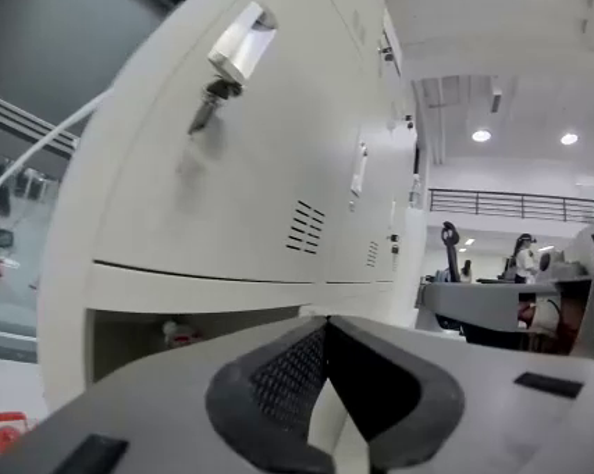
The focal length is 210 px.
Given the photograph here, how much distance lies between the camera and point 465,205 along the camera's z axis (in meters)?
5.35

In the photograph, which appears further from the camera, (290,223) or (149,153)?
(290,223)

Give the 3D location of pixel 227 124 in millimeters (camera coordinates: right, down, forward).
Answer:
(-62, -95, 163)

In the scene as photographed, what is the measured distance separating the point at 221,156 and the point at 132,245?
0.315 feet

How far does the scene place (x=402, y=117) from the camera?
63.3 centimetres

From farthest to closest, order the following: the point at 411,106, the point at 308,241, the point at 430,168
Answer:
the point at 430,168, the point at 411,106, the point at 308,241

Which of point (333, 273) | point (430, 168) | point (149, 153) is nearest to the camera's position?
point (149, 153)

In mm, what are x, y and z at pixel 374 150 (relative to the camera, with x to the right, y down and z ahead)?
(179, -200, 436)

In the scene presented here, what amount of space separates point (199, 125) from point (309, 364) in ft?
0.48

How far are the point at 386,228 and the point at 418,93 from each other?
5010 mm

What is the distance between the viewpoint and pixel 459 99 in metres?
3.31

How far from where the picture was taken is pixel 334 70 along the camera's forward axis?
0.873 ft

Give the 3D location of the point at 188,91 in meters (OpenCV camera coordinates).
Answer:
(-0.086, -0.107, 0.130)

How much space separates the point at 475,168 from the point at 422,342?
25.602 ft

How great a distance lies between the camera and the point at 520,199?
4.13 metres

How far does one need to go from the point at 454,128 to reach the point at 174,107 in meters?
6.63

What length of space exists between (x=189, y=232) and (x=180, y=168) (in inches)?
1.92

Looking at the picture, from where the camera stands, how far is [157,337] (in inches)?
17.29

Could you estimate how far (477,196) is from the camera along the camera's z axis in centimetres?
501.0

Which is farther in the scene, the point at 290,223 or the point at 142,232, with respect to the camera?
the point at 290,223

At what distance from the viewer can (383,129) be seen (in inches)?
18.50

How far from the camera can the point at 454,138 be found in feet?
15.07

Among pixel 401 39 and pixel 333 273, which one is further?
pixel 401 39
